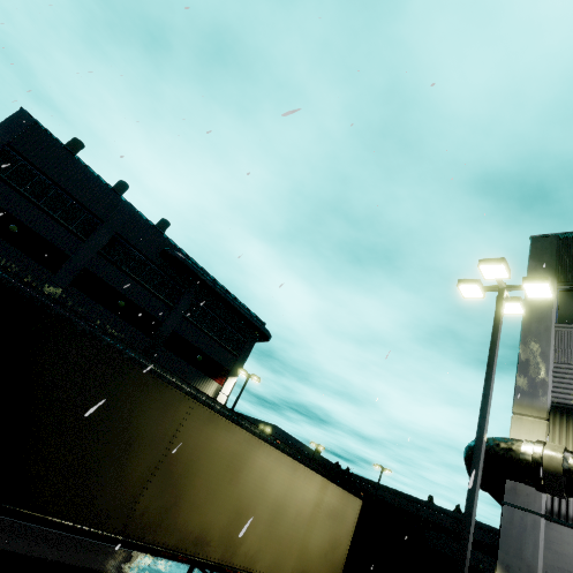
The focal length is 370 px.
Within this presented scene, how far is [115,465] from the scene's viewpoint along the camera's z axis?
23.7 ft

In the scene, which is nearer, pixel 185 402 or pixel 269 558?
pixel 185 402

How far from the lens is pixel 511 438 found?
10100 mm

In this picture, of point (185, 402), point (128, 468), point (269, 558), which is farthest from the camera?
point (269, 558)

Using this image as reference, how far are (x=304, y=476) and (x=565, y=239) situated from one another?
13110mm

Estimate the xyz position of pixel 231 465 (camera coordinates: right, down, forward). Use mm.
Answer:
(-1210, 4029, 8937)

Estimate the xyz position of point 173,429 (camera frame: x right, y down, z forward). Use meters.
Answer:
(-2.24, 2.85, 7.97)

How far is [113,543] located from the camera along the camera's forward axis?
7194 millimetres

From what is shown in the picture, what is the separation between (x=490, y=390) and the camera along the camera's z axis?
8.87 m

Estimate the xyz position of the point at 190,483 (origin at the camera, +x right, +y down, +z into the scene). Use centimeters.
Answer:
(-194, 405, 824)

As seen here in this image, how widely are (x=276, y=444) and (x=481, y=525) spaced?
2512 inches

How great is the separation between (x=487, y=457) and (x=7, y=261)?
26.7 meters

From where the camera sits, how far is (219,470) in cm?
872

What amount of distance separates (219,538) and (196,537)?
2.07 feet

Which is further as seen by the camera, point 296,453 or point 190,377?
point 190,377

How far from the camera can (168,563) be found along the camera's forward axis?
1270cm

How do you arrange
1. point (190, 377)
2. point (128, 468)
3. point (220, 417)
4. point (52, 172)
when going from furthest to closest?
point (190, 377) > point (52, 172) > point (220, 417) > point (128, 468)

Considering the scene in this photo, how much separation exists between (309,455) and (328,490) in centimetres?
6304

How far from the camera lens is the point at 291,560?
33.5ft

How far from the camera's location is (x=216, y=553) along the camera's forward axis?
866 centimetres

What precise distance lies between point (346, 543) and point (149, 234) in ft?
81.0

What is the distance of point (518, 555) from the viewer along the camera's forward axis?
953 cm

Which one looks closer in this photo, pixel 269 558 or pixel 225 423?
pixel 225 423
